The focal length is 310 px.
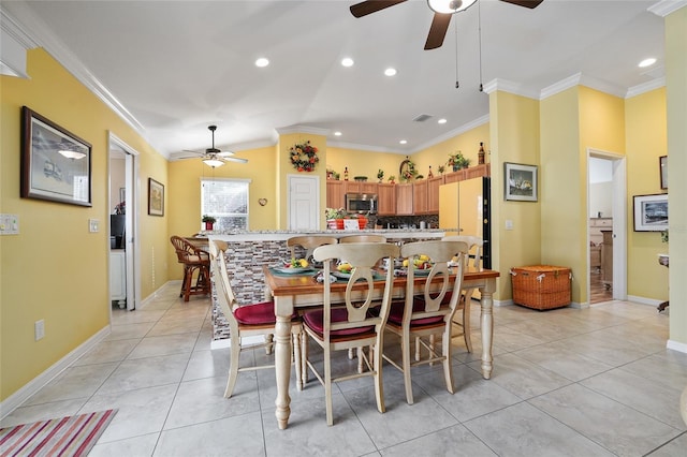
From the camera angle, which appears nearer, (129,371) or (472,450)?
(472,450)

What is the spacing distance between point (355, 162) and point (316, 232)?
4142mm

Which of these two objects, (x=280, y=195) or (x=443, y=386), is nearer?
(x=443, y=386)

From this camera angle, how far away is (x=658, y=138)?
159 inches

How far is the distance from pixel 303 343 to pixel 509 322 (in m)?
2.57

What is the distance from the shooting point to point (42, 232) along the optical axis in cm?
222

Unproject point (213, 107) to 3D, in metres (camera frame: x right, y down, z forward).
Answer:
(-1.71, -1.59, 4.02)

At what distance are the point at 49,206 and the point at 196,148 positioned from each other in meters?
3.88

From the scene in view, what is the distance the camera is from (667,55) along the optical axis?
8.99 ft

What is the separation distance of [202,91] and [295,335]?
2.97 meters

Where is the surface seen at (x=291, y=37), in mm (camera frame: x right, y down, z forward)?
(-475, -1749, 2789)

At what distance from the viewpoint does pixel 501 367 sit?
7.72ft

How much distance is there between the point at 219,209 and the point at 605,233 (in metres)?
7.19

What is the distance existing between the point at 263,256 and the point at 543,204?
4.05 m

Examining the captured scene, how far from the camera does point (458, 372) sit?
7.52 ft

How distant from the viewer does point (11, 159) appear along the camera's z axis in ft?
6.35

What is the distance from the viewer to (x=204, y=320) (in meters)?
3.69

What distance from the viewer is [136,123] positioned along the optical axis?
161 inches

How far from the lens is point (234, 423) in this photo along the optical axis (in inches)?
67.2

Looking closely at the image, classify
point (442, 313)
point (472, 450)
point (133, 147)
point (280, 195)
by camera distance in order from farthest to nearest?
point (280, 195) > point (133, 147) > point (442, 313) > point (472, 450)

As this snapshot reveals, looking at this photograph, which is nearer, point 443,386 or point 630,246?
point 443,386

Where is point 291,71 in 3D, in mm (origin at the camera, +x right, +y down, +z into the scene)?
(-579, -1750, 3400)

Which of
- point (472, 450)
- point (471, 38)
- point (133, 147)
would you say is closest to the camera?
point (472, 450)
